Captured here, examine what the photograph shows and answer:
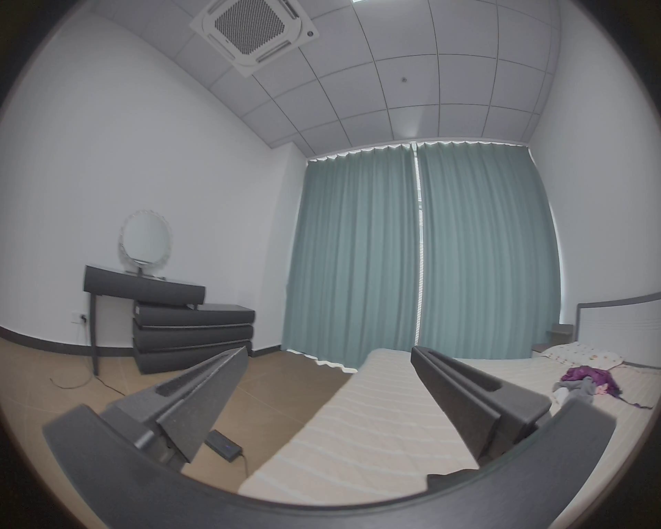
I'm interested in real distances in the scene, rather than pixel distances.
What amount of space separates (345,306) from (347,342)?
41.4 cm

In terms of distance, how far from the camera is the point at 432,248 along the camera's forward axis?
1.68 meters

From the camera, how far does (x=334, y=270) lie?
2126 millimetres

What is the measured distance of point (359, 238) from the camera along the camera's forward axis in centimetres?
206.0

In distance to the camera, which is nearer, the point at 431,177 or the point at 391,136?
the point at 431,177

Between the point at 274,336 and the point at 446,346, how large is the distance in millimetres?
1971

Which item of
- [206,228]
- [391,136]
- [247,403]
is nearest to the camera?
[247,403]

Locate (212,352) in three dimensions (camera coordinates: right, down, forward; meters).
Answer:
(-1.092, 0.818, 1.376)

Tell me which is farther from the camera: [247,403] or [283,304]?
[283,304]

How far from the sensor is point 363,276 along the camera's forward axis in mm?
1965

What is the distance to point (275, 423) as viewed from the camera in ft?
2.75

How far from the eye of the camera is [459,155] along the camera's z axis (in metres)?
1.69

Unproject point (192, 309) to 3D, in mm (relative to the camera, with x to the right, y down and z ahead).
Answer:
(-1195, 385, 1287)

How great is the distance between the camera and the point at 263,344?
1.97 metres

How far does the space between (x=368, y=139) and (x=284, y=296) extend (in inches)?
94.87

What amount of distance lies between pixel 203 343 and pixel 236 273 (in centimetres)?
93.0

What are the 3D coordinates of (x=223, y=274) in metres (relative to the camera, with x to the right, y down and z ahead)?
(-1.229, 0.114, 1.873)

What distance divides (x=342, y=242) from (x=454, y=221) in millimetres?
1296

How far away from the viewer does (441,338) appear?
4.872ft

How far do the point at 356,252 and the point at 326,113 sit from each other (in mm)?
1742

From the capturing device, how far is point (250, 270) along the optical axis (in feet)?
6.70

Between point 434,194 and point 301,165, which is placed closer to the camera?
point 434,194

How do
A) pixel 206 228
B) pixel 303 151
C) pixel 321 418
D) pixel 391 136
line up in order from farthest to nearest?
pixel 303 151, pixel 391 136, pixel 206 228, pixel 321 418
